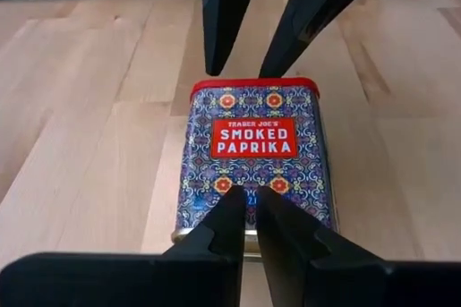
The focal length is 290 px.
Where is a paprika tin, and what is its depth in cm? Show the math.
Position in the image: (253, 155)
Endpoints: (181, 169), (326, 165)
Size in pixels = √((326 − 181)² + (169 − 165)²) = 145 px
True size ≈ 5.6 cm
Depth = focal length × true size / size in pixels = 290 × 5.6 / 145 = 11.2 cm
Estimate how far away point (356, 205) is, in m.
0.150
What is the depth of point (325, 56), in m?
0.219
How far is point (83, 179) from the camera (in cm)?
17.1
